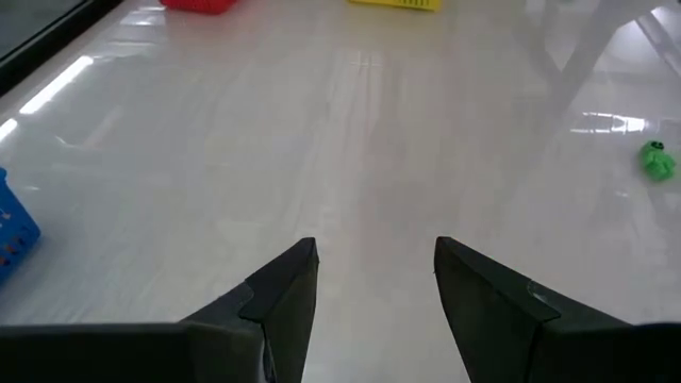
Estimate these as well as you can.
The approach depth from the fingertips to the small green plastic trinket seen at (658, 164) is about 6.0 in.
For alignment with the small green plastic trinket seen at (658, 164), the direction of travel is right.
